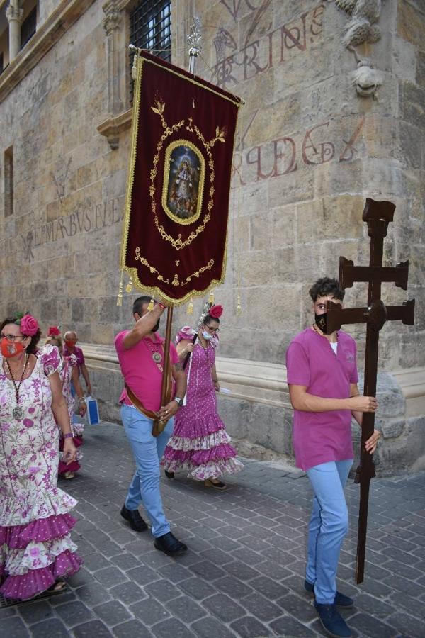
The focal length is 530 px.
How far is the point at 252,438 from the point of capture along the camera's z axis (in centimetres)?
659

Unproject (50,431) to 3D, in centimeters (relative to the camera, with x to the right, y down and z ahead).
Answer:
(-107, 74, 353)

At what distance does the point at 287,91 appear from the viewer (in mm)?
6398

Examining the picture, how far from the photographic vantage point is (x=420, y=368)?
6.03 m

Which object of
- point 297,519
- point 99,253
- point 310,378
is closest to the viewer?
point 310,378

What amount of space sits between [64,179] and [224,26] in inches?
220

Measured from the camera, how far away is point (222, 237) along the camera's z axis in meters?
4.77

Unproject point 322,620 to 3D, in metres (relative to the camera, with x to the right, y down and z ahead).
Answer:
(0.61, 1.66, 2.94)

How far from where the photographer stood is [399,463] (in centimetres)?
561

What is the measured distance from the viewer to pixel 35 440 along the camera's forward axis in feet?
11.2

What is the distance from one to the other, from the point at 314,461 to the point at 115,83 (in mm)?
8782

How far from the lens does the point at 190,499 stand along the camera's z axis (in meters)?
5.16

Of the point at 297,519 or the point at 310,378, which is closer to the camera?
the point at 310,378

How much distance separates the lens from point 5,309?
1480 cm

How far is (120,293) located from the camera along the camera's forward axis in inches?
156

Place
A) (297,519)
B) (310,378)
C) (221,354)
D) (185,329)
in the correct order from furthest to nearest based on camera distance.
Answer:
(221,354) → (185,329) → (297,519) → (310,378)

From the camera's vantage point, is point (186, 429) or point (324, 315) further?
point (186, 429)

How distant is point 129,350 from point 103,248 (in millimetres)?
6106

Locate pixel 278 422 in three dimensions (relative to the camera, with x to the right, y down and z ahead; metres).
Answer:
(0.78, 1.22, 6.26)

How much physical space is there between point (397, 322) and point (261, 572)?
3172 mm

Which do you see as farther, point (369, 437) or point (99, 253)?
point (99, 253)

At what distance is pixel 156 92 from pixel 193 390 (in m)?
2.98

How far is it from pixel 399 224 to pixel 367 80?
1.55 m
